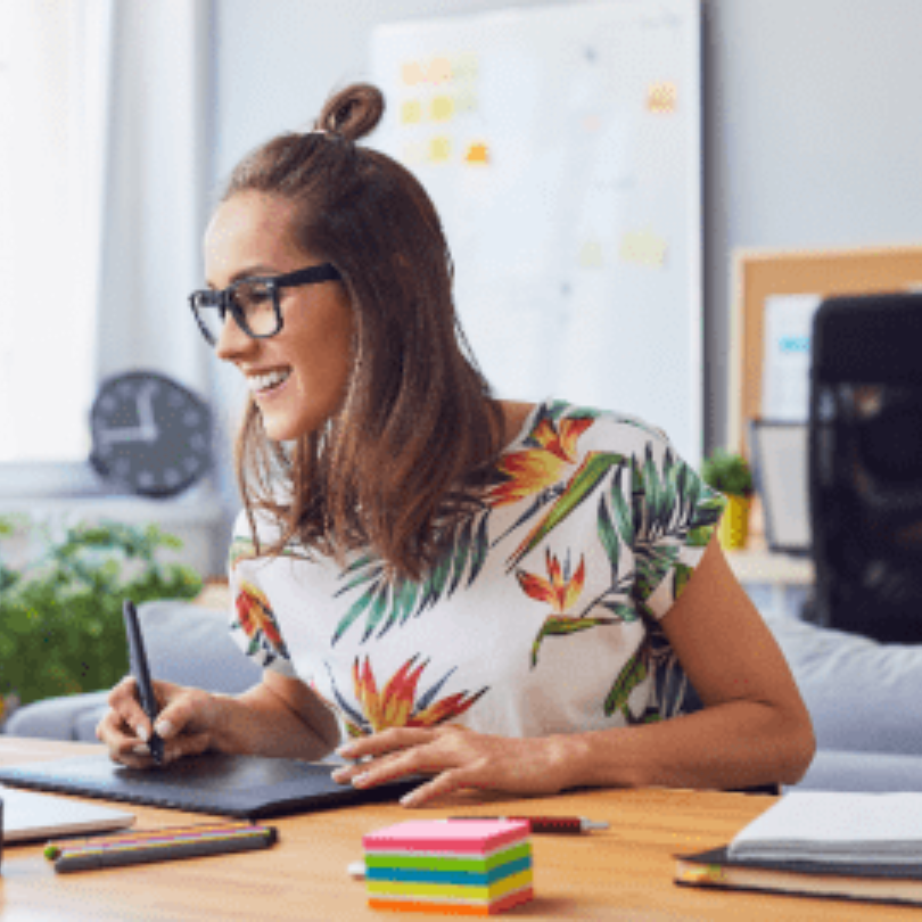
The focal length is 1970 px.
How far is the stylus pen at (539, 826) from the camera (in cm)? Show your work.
Edge pixels: (451, 819), (608, 824)
Actual size across the view ≈ 9.7 cm
Size in the image = √((608 − 451)² + (824 − 819)²) = 157 px
Distance = focal length × actual size ÷ size in the image = 1970 × 9.7 ÷ 157 = 121.7 cm
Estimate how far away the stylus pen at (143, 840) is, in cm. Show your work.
Edge pixels: (43, 854), (264, 826)
Actual size across the view ≈ 13.5 cm
Size in the image = √((264 − 43)² + (854 − 826)²) = 223 px
Distance = focal length × actual size ÷ size in the image = 1970 × 13.5 ÷ 223 = 119.3 cm
